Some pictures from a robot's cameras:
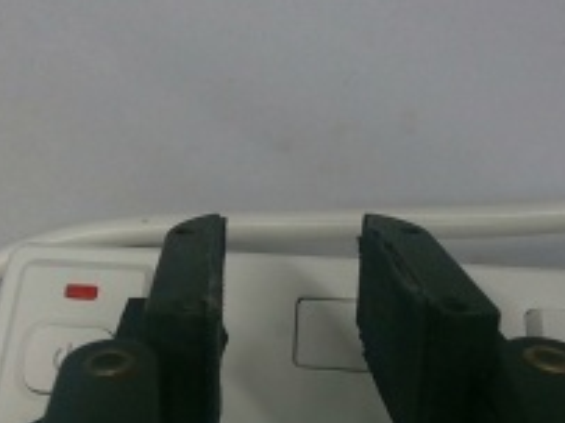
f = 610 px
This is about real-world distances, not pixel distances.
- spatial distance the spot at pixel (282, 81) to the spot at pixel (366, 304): 9.3 cm
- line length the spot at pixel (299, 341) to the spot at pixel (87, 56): 11.3 cm
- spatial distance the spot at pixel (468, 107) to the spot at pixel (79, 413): 14.0 cm
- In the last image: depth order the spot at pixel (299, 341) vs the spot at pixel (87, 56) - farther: The spot at pixel (87, 56)
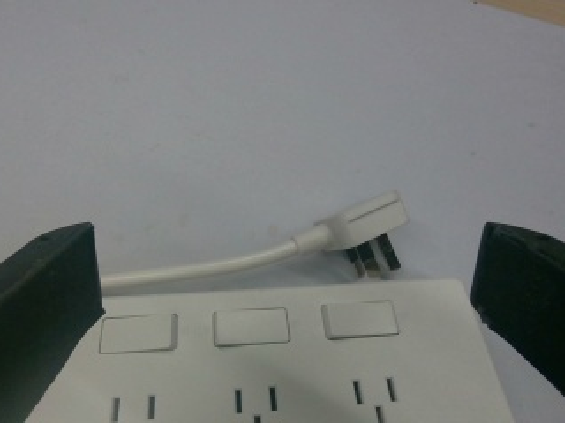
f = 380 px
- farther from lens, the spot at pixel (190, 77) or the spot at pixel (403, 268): The spot at pixel (190, 77)
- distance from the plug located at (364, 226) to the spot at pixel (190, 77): 17.0 cm
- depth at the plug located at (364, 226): 17.2 cm
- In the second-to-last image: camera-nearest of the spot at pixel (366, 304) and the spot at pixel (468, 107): The spot at pixel (366, 304)
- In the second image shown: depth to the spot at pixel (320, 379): 14.3 cm
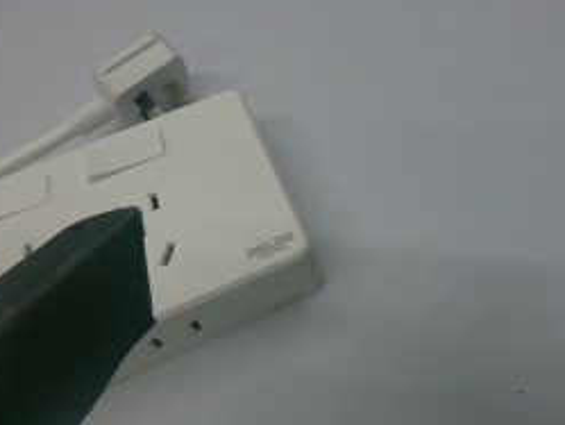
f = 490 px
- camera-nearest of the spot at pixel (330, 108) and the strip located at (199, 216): The strip located at (199, 216)
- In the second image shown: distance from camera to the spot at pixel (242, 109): 25.1 cm
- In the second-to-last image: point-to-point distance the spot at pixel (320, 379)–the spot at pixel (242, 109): 17.3 cm
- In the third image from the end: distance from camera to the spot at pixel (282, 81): 17.5 cm
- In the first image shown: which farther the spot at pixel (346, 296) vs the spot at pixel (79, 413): The spot at pixel (346, 296)
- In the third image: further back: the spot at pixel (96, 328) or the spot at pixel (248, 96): The spot at pixel (248, 96)
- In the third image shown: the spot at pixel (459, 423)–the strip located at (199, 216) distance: 10.3 cm
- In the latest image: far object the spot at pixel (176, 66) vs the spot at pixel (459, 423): The spot at pixel (176, 66)
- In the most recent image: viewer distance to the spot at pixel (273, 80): 24.4 cm
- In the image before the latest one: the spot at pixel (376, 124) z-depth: 25.3 cm
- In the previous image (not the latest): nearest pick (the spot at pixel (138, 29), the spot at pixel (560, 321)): The spot at pixel (560, 321)
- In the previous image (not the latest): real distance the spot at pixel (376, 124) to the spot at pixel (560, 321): 19.5 cm
